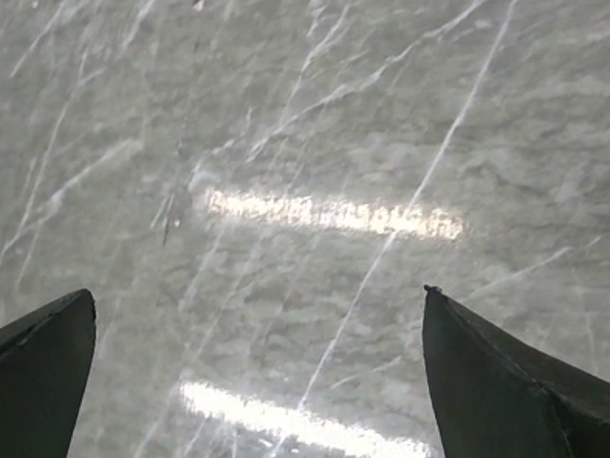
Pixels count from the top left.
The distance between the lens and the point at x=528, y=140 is 33.0 centimeters.
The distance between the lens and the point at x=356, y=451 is 34.7 centimeters.
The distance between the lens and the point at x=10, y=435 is 10.1 centimeters.
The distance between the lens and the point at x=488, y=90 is 34.3 centimeters.
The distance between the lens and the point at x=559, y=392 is 8.6 centimeters.
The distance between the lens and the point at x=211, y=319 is 39.9 centimeters.
